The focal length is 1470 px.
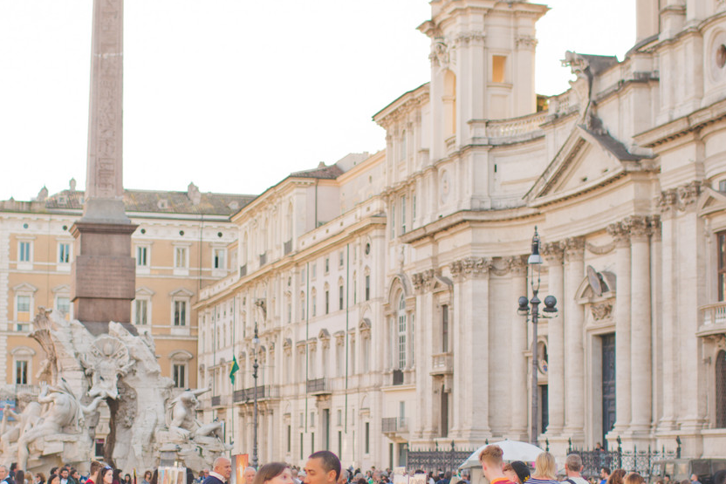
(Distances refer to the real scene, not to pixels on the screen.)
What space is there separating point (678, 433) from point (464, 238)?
51.2ft

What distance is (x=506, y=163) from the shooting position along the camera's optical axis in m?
53.9

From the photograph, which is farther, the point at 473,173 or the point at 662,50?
the point at 473,173

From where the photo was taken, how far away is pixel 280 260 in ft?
242

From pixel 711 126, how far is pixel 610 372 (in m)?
10.9

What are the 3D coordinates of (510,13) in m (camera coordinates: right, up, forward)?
(5.46, 8.41, 55.29)

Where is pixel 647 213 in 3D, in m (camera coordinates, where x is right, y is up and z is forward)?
(8.49, 0.83, 44.14)

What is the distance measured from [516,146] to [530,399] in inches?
384

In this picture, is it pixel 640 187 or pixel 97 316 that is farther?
pixel 640 187

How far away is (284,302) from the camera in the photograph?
7461cm

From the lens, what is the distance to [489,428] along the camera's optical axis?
2050 inches

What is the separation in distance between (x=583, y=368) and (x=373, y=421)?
55.2ft

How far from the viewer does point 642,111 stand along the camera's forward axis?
147ft

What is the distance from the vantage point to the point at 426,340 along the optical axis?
55.9 metres

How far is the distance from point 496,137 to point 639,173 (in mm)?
10725

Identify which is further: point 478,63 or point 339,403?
point 339,403

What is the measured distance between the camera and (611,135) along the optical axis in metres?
46.0

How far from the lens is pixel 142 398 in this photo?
3342 cm

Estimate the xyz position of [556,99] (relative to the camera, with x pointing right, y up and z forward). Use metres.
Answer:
(6.74, 4.92, 51.96)

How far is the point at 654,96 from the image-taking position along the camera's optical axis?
4466cm

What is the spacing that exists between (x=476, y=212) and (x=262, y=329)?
26.5 m

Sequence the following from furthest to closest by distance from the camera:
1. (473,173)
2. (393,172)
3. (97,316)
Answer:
1. (393,172)
2. (473,173)
3. (97,316)

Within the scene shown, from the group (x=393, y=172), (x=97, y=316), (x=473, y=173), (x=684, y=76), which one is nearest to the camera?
(x=97, y=316)
